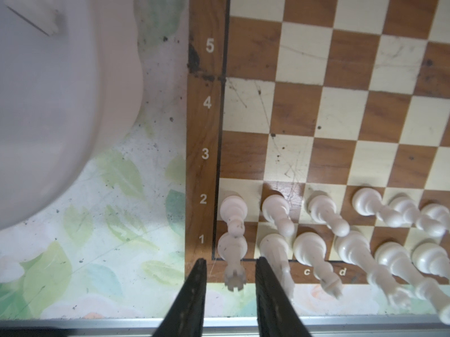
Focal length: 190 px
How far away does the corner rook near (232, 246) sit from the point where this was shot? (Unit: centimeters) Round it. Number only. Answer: 11
